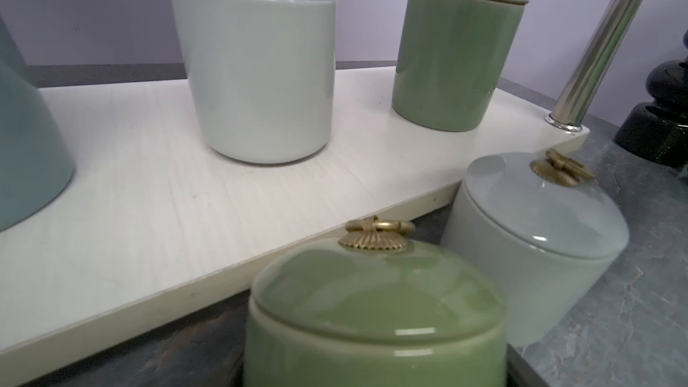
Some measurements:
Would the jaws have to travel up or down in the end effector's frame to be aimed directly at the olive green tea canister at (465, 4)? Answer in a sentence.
Shift up.
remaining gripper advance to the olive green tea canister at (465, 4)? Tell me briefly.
Still 14.1 cm.
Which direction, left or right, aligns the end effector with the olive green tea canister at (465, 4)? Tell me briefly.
The olive green tea canister at (465, 4)? right.
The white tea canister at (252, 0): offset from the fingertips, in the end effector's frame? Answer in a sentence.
It's 4.1 cm left, 10.3 cm up and 6.5 cm forward.
